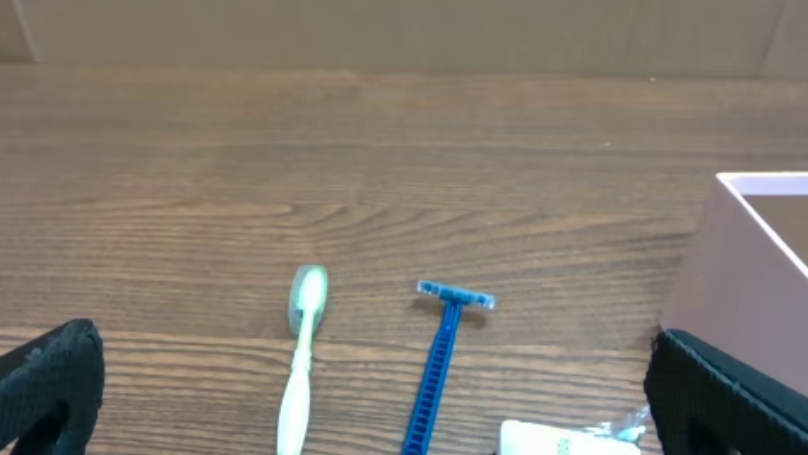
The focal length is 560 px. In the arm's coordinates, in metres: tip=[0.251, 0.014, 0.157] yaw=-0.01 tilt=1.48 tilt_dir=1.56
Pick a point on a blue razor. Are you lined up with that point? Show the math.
Blue razor: at (459, 298)
Spot straight below the gripper: below the picture
Gap right in the picture ≈ 0.046 m
Gap up in the picture ≈ 0.159 m
Picture right, in the arm's axes = (cos(yaw), sin(yaw)) = (cos(-0.01), sin(-0.01)) = (1.000, -0.010)
Picture up, in the arm's axes = (-sin(yaw), cos(yaw)) = (0.010, 1.000)
Move = gap right * picture right + gap up * picture up = 0.046 * (1.000, -0.010) + 0.159 * (0.010, 1.000) = (0.048, 0.159) m
New position = tip + move = (0.251, 0.014) + (0.048, 0.159) = (0.299, 0.173) m
Length of the move = sqrt(0.048^2 + 0.159^2) = 0.166 m
Lined up (within 0.02 m)? 0.166 >= 0.02, so no
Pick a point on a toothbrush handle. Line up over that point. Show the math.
Toothbrush handle: at (297, 395)
Spot straight below the gripper: below the picture
Gap right in the picture ≈ -0.036 m
Gap up in the picture ≈ 0.098 m
Picture right, in the arm's axes = (cos(yaw), sin(yaw)) = (cos(-0.01), sin(-0.01)) = (1.000, -0.010)
Picture up, in the arm's axes = (-sin(yaw), cos(yaw)) = (0.010, 1.000)
Move = gap right * picture right + gap up * picture up = -0.036 * (1.000, -0.010) + 0.098 * (0.010, 1.000) = (-0.035, 0.098) m
New position = tip + move = (0.251, 0.014) + (-0.035, 0.098) = (0.216, 0.112) m
Length of the move = sqrt((-0.035)^2 + 0.098^2) = 0.104 m
Lined up already (within 0.02 m)? 0.104 >= 0.02, so no
